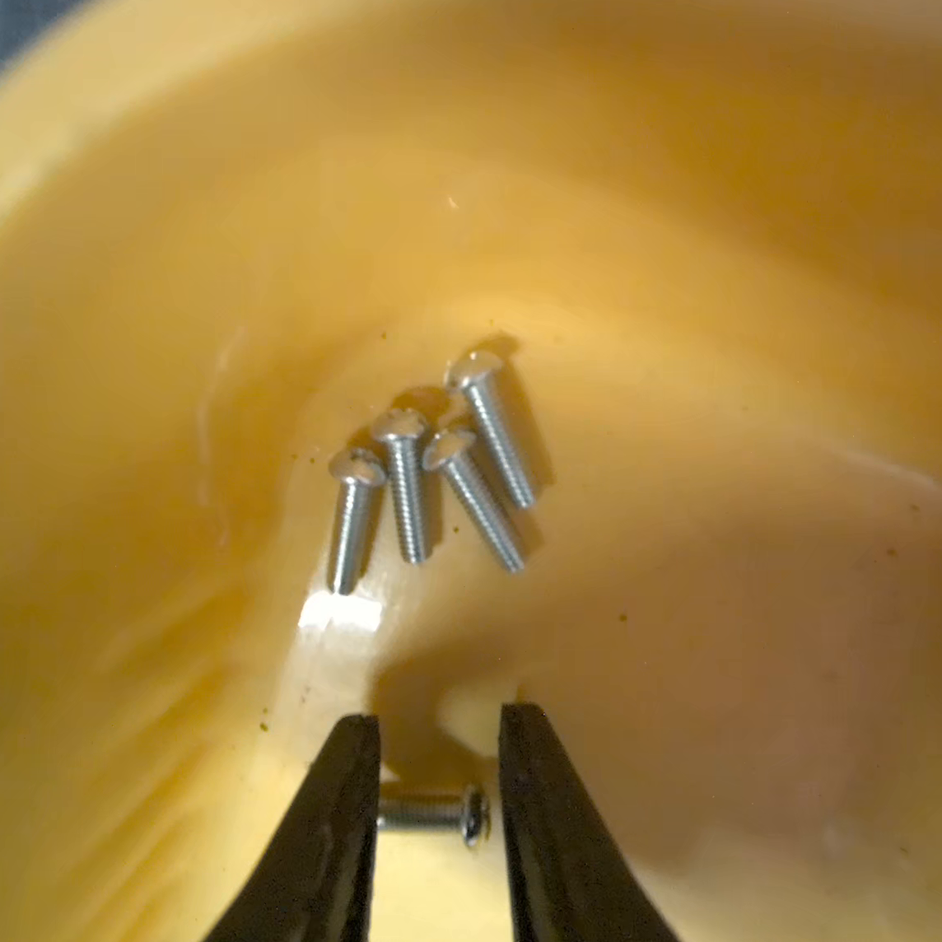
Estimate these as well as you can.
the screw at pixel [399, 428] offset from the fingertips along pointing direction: 1.8cm
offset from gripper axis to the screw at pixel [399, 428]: 0.7cm to the left, then 5.0cm up
